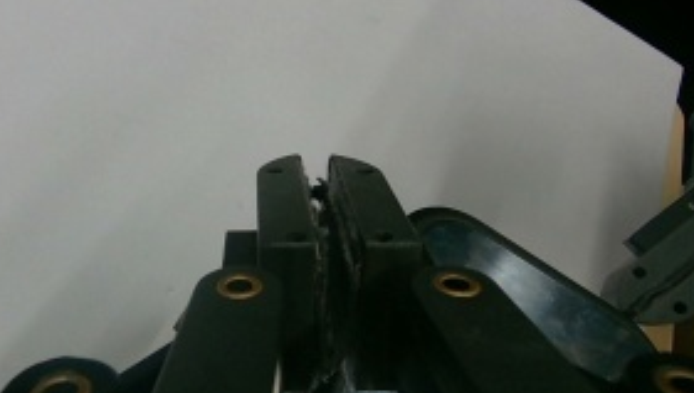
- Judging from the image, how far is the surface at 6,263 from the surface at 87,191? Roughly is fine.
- 4cm
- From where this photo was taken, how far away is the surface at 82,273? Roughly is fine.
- 17cm
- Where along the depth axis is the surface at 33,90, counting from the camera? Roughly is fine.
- 20cm
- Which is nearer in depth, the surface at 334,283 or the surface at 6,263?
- the surface at 334,283
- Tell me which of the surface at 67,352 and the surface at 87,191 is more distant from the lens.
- the surface at 87,191
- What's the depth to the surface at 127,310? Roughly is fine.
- 17cm
